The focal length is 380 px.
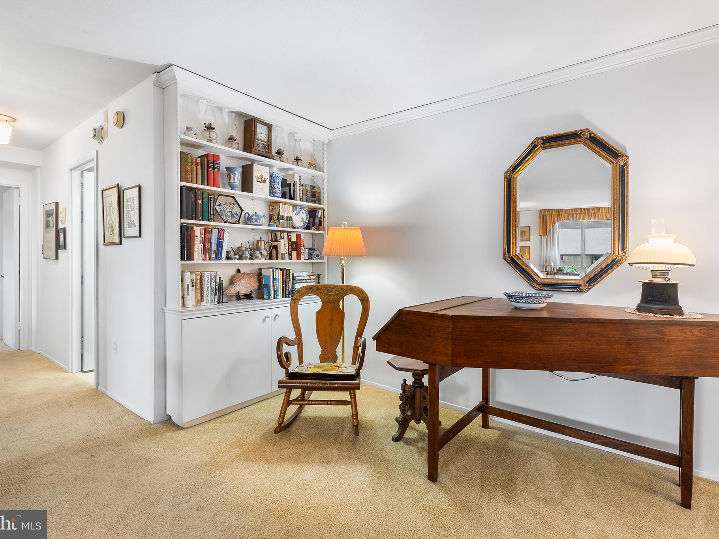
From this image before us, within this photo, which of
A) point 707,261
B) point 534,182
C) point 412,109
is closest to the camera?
point 707,261

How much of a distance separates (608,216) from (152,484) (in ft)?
10.2

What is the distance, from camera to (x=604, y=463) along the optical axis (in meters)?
2.31

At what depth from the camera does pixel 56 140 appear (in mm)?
4246

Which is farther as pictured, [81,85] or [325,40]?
[81,85]

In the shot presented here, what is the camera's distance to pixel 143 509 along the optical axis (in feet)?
6.14

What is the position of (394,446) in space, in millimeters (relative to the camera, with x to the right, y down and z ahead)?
(228, 1154, 2493)

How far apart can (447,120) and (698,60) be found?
61.2 inches

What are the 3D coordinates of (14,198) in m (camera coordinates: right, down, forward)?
(-4.41, -0.91, 4.95)

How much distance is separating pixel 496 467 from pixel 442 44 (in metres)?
2.55

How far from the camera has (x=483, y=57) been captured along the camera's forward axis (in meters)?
2.44

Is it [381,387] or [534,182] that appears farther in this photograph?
[381,387]

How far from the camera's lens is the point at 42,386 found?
364 centimetres

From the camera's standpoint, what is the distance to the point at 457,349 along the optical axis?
1.96m

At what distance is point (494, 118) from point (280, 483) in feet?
9.32

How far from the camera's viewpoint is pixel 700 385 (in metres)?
2.18

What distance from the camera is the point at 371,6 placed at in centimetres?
197

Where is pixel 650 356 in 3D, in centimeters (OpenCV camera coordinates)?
(138, 41, 179)

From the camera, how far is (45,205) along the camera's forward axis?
4523 mm

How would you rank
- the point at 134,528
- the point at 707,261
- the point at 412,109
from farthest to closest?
the point at 412,109 → the point at 707,261 → the point at 134,528

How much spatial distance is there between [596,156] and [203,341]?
117 inches

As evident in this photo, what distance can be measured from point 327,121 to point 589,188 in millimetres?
2331
